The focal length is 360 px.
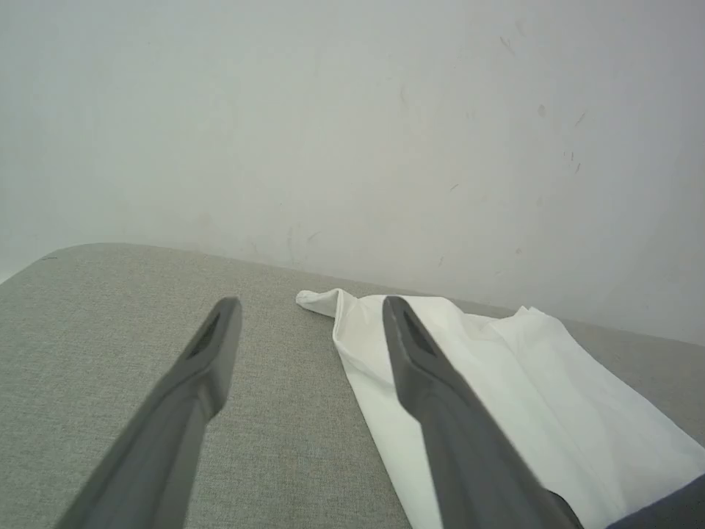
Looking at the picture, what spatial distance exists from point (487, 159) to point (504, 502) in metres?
0.571

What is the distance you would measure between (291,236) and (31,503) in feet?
1.534

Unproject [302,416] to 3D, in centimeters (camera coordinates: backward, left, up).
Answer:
(-25.9, 3.7, -10.9)

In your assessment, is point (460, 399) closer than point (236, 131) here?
Yes

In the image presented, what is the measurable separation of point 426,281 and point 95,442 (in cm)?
54.8

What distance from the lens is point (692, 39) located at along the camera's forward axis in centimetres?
48.7

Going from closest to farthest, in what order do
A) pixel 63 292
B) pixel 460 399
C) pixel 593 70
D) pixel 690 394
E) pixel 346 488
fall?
1. pixel 460 399
2. pixel 346 488
3. pixel 63 292
4. pixel 690 394
5. pixel 593 70

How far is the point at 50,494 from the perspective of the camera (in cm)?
18.3

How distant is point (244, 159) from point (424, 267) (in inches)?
14.01

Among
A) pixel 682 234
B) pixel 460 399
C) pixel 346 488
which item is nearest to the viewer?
pixel 460 399

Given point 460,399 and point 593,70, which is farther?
point 593,70

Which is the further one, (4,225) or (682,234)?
(682,234)

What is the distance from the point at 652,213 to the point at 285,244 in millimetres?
623

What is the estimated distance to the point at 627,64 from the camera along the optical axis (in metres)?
0.499

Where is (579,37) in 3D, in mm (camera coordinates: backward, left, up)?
(-478, -299, 299)

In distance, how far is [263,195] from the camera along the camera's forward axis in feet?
1.846

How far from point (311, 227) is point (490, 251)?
315mm

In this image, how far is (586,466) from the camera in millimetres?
273

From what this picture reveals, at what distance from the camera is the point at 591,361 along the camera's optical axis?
40.1 cm

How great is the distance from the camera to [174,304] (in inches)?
13.45

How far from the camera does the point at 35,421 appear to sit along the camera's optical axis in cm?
21.3

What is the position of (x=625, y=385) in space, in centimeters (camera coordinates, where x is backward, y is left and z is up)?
(-37.2, -26.9, -11.9)

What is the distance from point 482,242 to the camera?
0.636 meters
